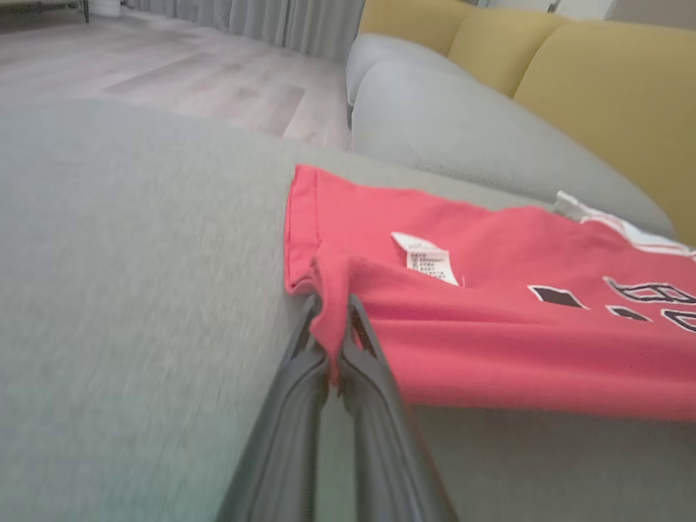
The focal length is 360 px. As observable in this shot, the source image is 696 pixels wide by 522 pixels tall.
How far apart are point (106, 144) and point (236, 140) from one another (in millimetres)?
106

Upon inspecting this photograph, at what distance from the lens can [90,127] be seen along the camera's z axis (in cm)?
28.1

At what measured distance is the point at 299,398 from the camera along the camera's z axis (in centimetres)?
6.9

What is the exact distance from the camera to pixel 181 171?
24.9cm

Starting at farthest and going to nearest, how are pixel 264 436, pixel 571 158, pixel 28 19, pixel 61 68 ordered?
pixel 28 19, pixel 61 68, pixel 571 158, pixel 264 436

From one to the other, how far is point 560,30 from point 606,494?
1623 mm

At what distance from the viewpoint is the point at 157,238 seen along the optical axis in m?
0.18

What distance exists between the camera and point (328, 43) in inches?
124.65

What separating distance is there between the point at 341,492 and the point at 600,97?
49.44 inches

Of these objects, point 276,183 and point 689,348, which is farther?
point 276,183

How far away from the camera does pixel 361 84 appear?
1.47 meters

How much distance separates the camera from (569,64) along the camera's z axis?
1194 millimetres

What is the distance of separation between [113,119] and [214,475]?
0.32 meters

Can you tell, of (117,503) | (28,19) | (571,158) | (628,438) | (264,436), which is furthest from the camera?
(28,19)

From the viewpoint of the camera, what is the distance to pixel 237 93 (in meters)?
1.74

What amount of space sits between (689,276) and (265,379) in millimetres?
321

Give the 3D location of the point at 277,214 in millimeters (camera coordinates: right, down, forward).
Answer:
(-46, -30, 230)

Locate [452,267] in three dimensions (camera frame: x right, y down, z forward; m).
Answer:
(0.061, 0.004, 0.213)

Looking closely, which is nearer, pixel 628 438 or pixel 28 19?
pixel 628 438

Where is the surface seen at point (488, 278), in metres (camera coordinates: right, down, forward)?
(0.083, 0.010, 0.214)

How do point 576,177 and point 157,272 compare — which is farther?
point 576,177

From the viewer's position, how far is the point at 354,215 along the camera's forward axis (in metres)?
0.24

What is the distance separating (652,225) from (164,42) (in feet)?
8.77
